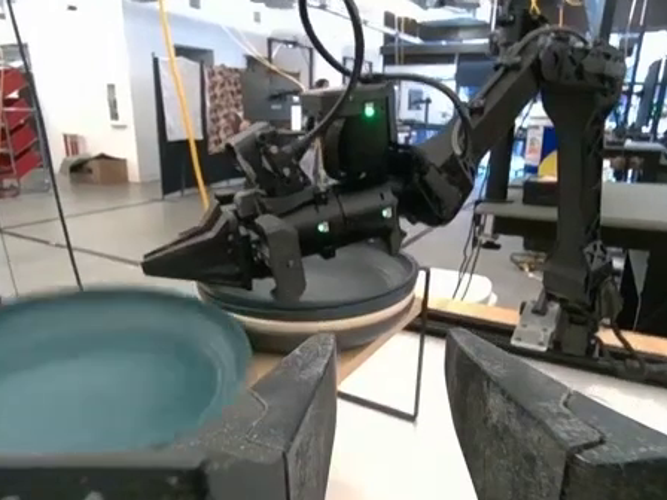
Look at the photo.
**Given the wrist camera frame, should the end effector be moved up or down to point directly at the point at x=51, y=369?**
Down

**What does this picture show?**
A black robot arm reaches over a stack of dishes beside a teal plate in a large indoor workspace, with the camera's own gripper jaws in the foreground.

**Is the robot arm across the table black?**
Yes, it's black.

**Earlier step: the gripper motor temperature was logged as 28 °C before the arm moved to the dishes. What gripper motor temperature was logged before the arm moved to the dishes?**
The logged gripper motor temperature was 28 °C.

**Along the gripper's pointing direction, how far is the fingertip plane from the point at x=51, y=369?**
Approx. 194 mm

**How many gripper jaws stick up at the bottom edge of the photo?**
There are two gripper jaws.

